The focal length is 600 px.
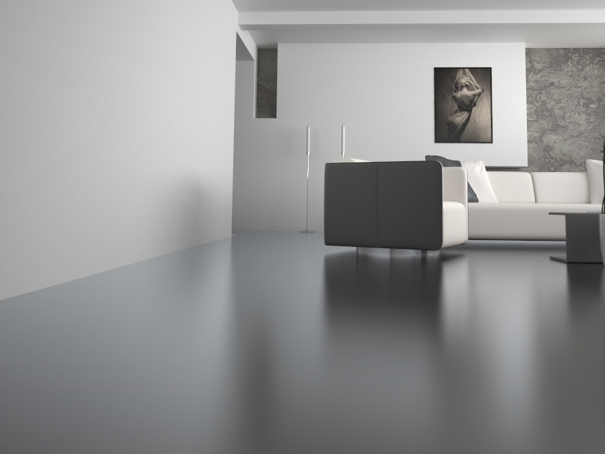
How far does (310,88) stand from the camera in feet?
25.8

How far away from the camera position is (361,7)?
6329 mm

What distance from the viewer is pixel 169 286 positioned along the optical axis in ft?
8.47

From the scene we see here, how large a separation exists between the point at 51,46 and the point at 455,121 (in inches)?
242

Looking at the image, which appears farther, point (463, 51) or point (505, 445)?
point (463, 51)

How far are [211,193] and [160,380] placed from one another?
4.37m

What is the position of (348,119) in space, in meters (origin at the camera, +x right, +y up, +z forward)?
(0.61, 1.41, 7.84)

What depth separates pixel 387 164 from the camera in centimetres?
427

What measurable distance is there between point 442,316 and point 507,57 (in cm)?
662

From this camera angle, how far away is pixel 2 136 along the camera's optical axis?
2.11 metres

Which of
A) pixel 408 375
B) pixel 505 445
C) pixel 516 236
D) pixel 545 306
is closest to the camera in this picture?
pixel 505 445

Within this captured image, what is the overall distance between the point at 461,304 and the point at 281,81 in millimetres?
6148

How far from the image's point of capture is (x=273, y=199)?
7940 millimetres

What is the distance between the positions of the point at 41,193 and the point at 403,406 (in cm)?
184

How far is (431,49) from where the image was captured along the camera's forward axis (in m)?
7.73

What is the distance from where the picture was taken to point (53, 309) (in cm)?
200

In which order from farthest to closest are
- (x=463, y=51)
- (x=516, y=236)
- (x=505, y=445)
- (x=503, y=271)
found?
(x=463, y=51) → (x=516, y=236) → (x=503, y=271) → (x=505, y=445)

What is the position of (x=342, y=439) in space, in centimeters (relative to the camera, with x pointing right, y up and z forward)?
(6, -31, 95)

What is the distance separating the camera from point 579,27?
6.48 metres

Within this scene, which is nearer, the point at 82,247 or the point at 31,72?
the point at 31,72

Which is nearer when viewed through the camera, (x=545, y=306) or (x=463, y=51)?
(x=545, y=306)

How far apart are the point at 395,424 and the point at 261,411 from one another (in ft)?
0.74

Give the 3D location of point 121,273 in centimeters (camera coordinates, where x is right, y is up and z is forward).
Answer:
(-89, -22, 303)
